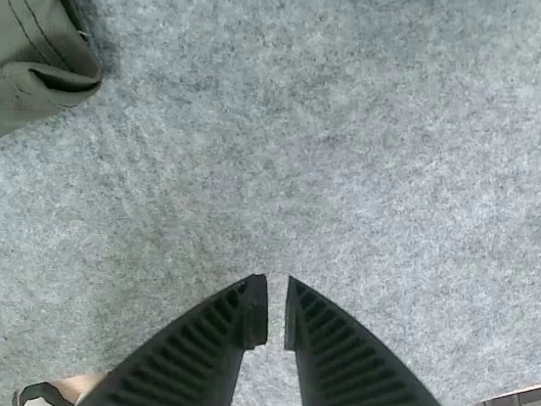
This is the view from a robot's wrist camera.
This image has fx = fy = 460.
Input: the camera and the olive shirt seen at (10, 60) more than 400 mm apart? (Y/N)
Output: N.
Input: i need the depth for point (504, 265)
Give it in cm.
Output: It's 22.7 cm away.
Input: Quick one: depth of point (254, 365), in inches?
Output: I'd say 10.0 in.
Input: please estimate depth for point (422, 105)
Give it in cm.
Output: Looks like 20.1 cm.
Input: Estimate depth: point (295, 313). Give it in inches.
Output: Somewhere near 4.7 in.
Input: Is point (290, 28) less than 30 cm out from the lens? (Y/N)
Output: Y.
